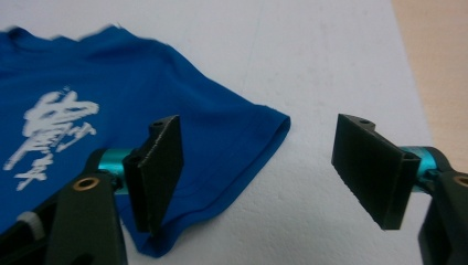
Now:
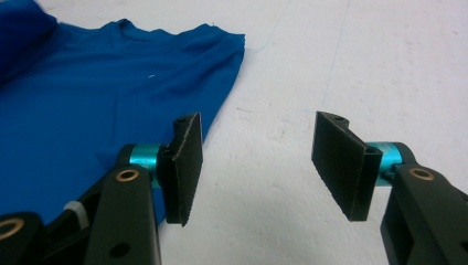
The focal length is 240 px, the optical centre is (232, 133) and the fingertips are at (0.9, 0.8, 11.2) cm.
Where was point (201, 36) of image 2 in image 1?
[107, 41]
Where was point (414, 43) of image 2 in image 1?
[328, 26]
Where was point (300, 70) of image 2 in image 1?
[216, 67]
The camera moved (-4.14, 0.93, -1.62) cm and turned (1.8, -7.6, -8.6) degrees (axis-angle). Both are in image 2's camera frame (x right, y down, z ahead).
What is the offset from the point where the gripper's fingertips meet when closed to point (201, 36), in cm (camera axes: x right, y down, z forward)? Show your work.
In image 1: (107, 41)
Lens distortion: small
With the camera's turn undone = (107, 41) rotated by (-1.8, 7.6, 8.6) degrees = (159, 40)
Parallax in x = 159 − 201 = -42 px
Pixels from centre = 159 − 232 = -73 px
Depth = (focal length × move right − pixels from centre × move ahead) ÷ parallax = (240 × (-4.14) − (-73) × (-1.62)) ÷ (-42) = (-993.6 − 118.26) ÷ (-42) = -1111.86 ÷ (-42) = 26.5 cm
Right of the camera = (x − centre x) × depth ÷ focal length = (201 − 232) × 26.5 ÷ 240 = -3.4 cm
Down from the camera = (y − centre y) × depth ÷ focal length = (36 − 133) × 26.5 ÷ 240 = -10.7 cm
From the fingertips = (right, down, depth) − fingertips = (-3.4, -10.7, 26.5) − (0.9, 0.8, 11.2) = (-4.3, -11.5, 15.3) cm
Between the fingers? no
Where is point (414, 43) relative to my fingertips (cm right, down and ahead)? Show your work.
In image 1: (328, 26)
Lens distortion: small
With the camera's turn undone = (328, 26) rotated by (-1.8, 7.6, 8.6) degrees = (381, 47)
Parallax in x = 381 − 414 = -33 px
Pixels from centre = 381 − 232 = 149 px
Depth = (focal length × move right − pixels from centre × move ahead) ÷ parallax = (240 × (-4.14) − 149 × (-1.62)) ÷ (-33) = (-993.6 − (-241.38)) ÷ (-33) = -752.22 ÷ (-33) = 22.8 cm
Right of the camera = (x − centre x) × depth ÷ focal length = (414 − 232) × 22.8 ÷ 240 = 17.3 cm
Down from the camera = (y − centre y) × depth ÷ focal length = (43 − 133) × 22.8 ÷ 240 = -8.6 cm
From the fingertips = (right, down, depth) − fingertips = (17.3, -8.6, 22.8) − (0.9, 0.8, 11.2) = (16.4, -9.4, 11.6) cm
Between the fingers? no
